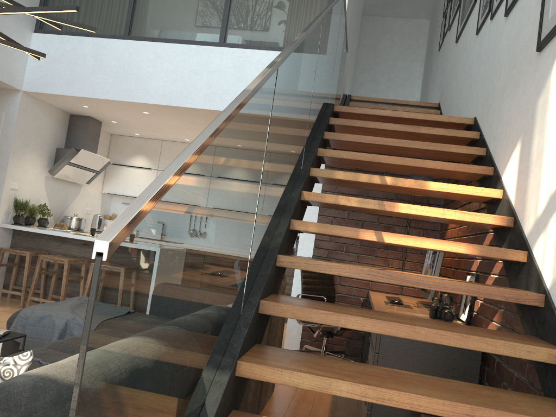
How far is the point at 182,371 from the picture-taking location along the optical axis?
3.90ft

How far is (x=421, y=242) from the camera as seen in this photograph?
2.25 meters

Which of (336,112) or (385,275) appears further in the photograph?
(336,112)

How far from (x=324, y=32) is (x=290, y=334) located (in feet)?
9.75

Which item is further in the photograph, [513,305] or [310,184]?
[310,184]

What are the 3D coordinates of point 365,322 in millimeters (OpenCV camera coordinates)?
(323, 419, 1772)

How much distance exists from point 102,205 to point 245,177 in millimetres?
6649

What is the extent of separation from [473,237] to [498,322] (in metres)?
0.92

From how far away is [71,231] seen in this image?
5.79 m

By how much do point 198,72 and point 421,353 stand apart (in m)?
3.87

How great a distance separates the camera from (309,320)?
1.81m

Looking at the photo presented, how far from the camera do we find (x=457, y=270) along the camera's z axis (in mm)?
3708

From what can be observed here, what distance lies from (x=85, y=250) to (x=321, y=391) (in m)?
4.63

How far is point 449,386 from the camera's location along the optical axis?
64.8 inches

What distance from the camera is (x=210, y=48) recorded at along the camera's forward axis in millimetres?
5259

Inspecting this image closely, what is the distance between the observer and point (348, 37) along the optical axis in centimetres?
584

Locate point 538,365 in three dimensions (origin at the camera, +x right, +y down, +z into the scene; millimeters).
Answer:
(1022, 616, 1886)

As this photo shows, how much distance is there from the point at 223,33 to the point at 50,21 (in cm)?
253

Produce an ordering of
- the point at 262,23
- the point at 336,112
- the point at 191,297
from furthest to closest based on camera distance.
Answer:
the point at 262,23 → the point at 336,112 → the point at 191,297

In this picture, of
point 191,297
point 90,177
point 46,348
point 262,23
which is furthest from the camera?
point 90,177

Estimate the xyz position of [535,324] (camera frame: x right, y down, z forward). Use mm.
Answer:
(1056, 477, 1974)

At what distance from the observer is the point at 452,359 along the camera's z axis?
99.7 inches

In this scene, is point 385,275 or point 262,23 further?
point 262,23
